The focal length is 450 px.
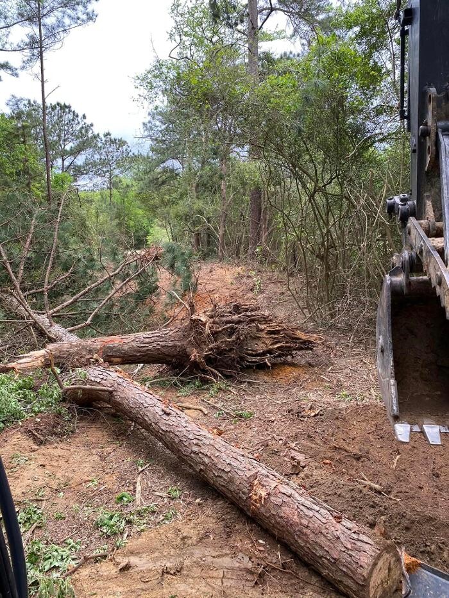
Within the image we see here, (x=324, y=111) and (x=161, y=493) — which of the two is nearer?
(x=161, y=493)

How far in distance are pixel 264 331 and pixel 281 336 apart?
0.26 m

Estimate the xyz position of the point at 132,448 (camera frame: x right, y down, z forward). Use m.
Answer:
(-0.82, 1.32, 3.98)

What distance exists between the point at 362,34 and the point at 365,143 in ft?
4.92

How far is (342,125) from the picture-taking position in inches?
247

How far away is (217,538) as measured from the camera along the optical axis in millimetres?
2775

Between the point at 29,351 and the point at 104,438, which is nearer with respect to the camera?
the point at 104,438

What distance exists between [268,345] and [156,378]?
1487 mm

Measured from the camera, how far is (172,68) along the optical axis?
537 inches

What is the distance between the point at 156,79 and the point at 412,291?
15.6 meters

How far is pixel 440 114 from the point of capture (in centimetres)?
215

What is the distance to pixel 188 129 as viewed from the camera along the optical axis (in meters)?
13.7

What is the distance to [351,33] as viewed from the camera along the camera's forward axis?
6625 millimetres

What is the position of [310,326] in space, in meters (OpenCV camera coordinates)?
(1.39, 0.45, 7.29)

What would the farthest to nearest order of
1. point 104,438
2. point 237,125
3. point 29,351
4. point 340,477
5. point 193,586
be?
point 237,125 → point 29,351 → point 104,438 → point 340,477 → point 193,586

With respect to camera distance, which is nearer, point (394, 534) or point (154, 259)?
point (394, 534)

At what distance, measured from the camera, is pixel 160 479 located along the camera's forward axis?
350 centimetres

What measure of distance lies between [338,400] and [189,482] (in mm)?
2021

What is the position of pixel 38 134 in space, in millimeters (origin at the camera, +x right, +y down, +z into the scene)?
(-6140, -5411, 14812)

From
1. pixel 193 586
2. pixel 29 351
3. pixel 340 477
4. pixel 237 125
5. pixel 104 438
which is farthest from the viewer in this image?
pixel 237 125

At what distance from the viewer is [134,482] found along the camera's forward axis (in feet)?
11.2

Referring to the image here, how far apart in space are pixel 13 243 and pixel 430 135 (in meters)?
6.96

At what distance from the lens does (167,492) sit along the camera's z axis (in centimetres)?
331
